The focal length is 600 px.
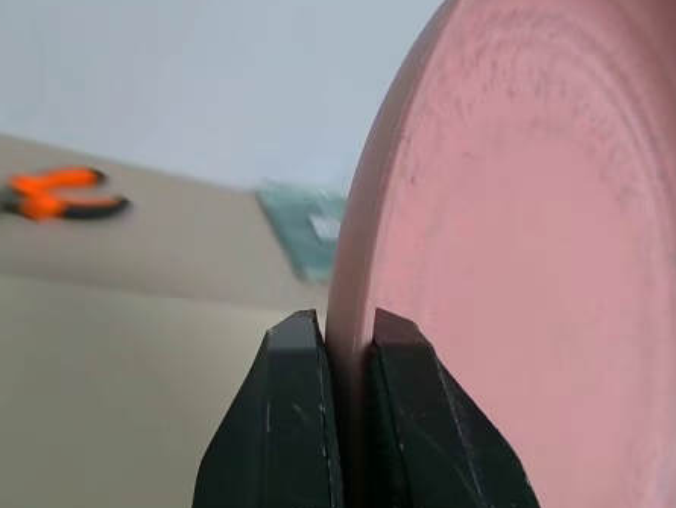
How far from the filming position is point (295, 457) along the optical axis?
0.205 ft

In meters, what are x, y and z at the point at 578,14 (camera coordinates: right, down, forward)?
(0.061, -0.062, 0.163)

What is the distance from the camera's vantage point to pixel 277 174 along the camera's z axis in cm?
62.5

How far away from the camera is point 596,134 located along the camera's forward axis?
0.182 metres

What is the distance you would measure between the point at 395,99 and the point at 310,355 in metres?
0.043

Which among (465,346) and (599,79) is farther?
(599,79)

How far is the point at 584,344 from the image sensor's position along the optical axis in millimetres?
177

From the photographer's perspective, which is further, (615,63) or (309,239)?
(309,239)

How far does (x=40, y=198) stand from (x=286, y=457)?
43.0 centimetres

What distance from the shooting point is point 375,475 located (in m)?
0.071

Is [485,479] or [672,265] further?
[672,265]

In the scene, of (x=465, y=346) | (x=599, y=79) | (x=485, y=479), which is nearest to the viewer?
(x=485, y=479)

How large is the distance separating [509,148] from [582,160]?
0.038 meters

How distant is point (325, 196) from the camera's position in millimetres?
669

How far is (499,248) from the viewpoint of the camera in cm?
14.7

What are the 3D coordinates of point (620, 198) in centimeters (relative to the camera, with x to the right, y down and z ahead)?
(8.6, -1.7, 19.3)

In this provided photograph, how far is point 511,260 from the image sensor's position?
0.151m

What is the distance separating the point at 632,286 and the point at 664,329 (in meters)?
0.026

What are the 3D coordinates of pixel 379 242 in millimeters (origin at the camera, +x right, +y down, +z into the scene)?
(5, -1, 81)

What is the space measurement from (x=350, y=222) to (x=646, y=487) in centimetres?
16.7

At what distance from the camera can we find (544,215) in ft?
0.535

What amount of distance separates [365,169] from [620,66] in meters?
0.125

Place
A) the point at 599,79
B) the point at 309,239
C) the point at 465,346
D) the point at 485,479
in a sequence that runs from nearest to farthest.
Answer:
1. the point at 485,479
2. the point at 465,346
3. the point at 599,79
4. the point at 309,239
